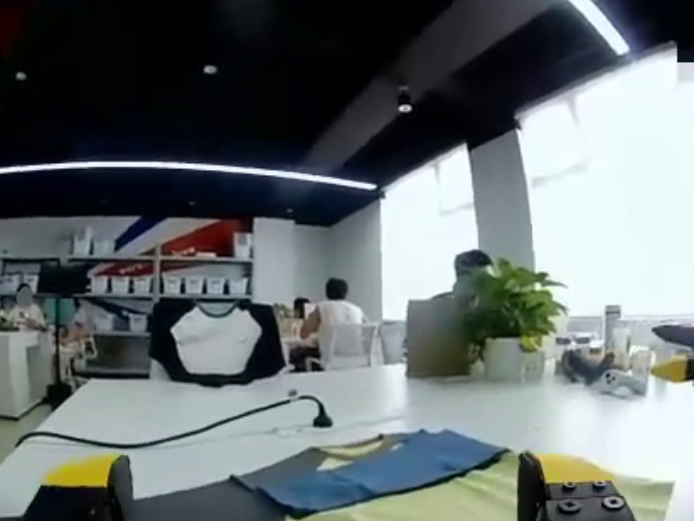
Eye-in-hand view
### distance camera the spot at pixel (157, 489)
~30 cm

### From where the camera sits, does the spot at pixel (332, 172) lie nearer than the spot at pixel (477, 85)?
No

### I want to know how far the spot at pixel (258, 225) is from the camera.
~552 cm

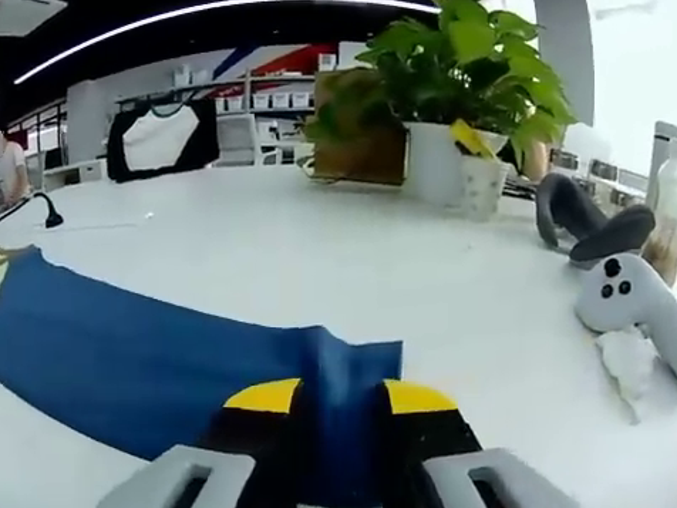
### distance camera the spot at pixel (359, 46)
~422 cm

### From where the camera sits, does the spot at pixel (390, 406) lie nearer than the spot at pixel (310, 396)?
Yes

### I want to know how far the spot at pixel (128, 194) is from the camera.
~54 cm

